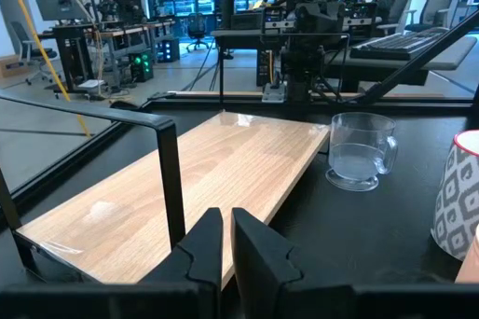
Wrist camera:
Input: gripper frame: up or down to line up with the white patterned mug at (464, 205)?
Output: down
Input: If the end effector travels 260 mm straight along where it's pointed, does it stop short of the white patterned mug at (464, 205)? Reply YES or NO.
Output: NO
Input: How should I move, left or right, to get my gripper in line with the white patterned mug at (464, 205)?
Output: right
